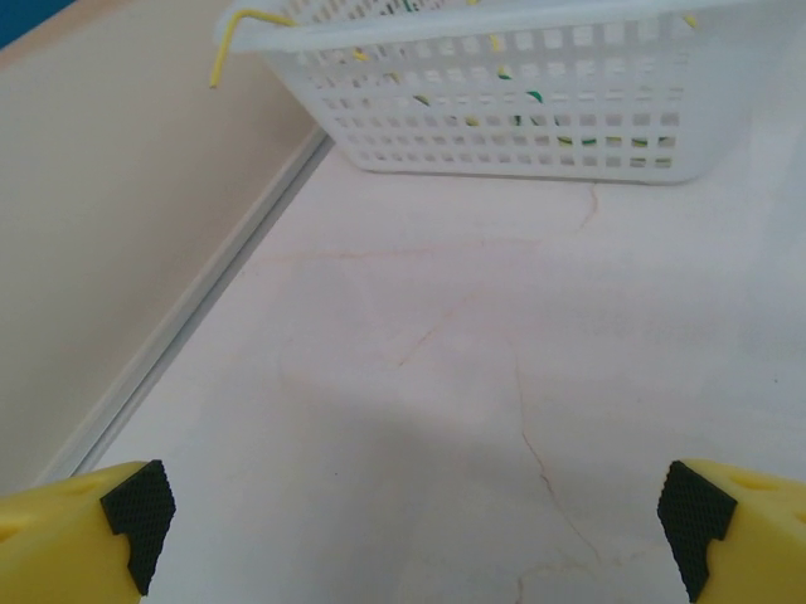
Operator: How far left or right of the fingertips is the raised rail seen at (190, 327)? (in cm)
Robot: Left by 11.8 centimetres
Operator: how far forward must the claw go to be level with the raised rail seen at (190, 327)
(in cm)
Robot: 16.5 centimetres
